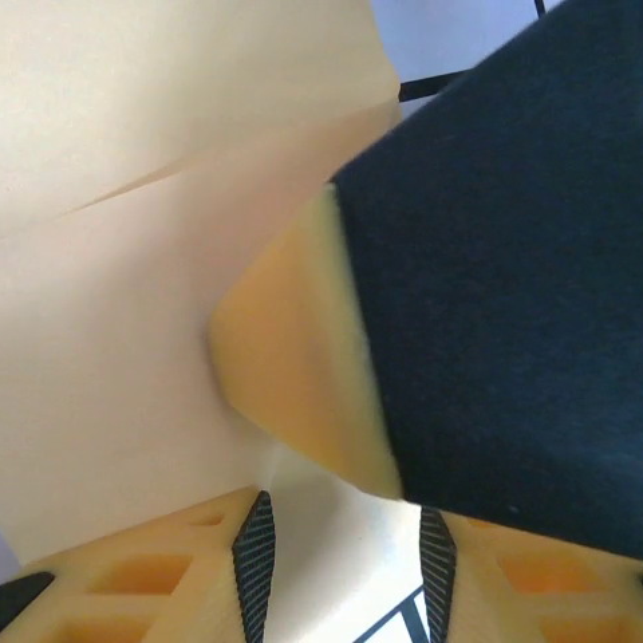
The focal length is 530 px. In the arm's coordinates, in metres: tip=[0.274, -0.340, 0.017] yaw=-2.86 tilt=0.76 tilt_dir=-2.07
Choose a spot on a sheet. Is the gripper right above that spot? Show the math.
Sheet: at (114, 268)
Where the gripper would land: (318, 505)
Error right in the picture ≈ -0.038 m
Error up in the picture ≈ 0.042 m
Picture right, in the arm's axes = (cos(yaw), sin(yaw)) = (cos(-2.86), sin(-2.86)) = (-0.961, -0.278)
Picture up, in the arm's axes = (-sin(yaw), cos(yaw)) = (0.278, -0.961)
Move = error right × picture right + error up × picture up = -0.038 × (-0.961, -0.278) + 0.042 × (0.278, -0.961) = (0.048, -0.030) m
Target = tip + move = (0.274, -0.340) + (0.048, -0.030) = (0.322, -0.370) m
Length of the move = √(0.048² + (-0.030)²) = 0.057 m
Lined up (within 0.02 m)? 0.057 ≥ 0.02, so no
